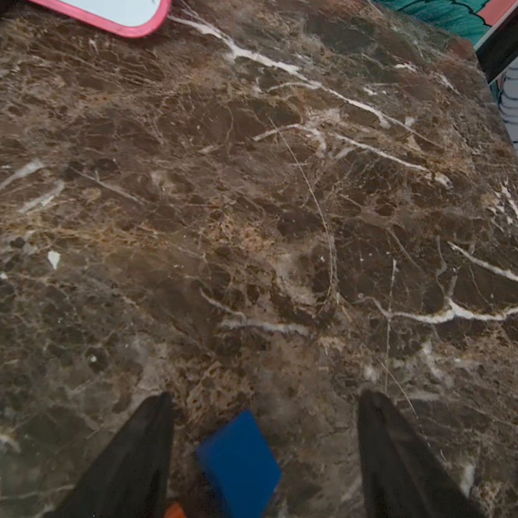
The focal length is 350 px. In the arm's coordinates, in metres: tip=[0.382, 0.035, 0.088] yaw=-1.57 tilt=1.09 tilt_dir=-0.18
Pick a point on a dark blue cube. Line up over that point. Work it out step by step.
Dark blue cube: at (240, 452)
Where the gripper would land: (207, 434)
Gap right in the image: about 0.013 m
Gap up in the image: about -0.007 m
Image right, in the arm's axes = (cos(yaw), sin(yaw)) = (cos(-1.57), sin(-1.57)) = (0.001, -1.000)
Image up, in the arm's axes = (-sin(yaw), cos(yaw)) = (1.000, 0.001)
Move = gap right * image right + gap up * image up = 0.013 * (0.001, -1.000) + (-0.007) * (1.000, 0.001) = (-0.007, -0.013) m
New position = tip + move = (0.382, 0.035) + (-0.007, -0.013) = (0.375, 0.022) m
Distance to move = sqrt((-0.007)^2 + (-0.013)^2) = 0.015 m
Lined up already (within 0.02 m)? 0.015 < 0.02, so yes
